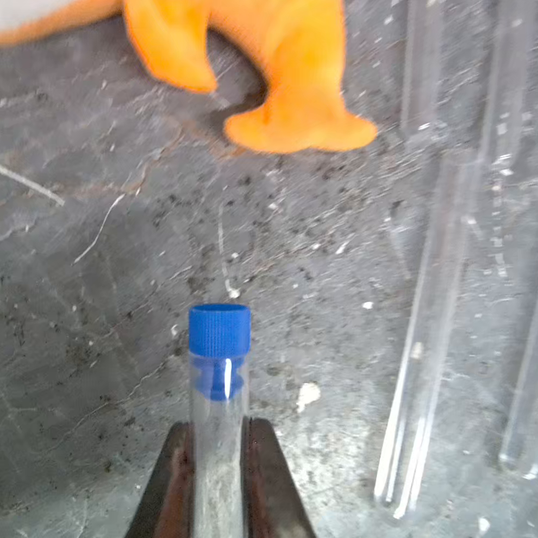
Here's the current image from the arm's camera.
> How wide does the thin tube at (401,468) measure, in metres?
It's about 0.020 metres across.
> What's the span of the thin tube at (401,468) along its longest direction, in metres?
Roughly 0.153 metres.
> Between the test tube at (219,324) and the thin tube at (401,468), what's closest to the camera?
The closer one is the test tube.
